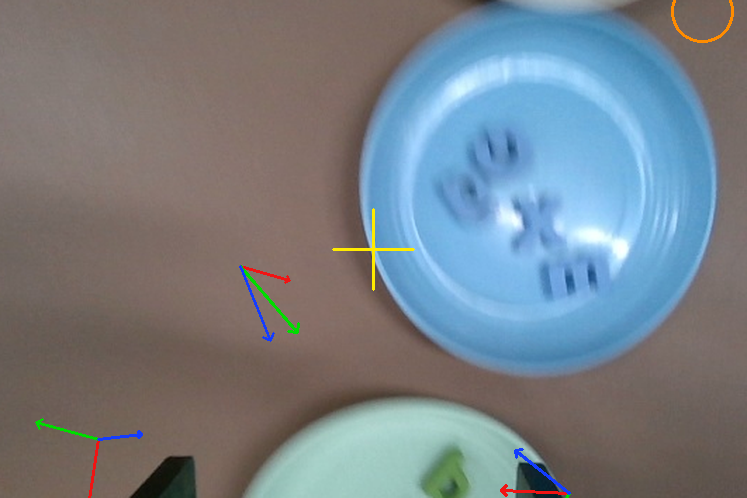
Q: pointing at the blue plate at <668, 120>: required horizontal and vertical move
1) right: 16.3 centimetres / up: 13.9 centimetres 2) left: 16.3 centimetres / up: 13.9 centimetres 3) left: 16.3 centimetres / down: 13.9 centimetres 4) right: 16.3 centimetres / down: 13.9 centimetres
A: 1
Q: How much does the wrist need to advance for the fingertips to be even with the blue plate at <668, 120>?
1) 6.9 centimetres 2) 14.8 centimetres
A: 2
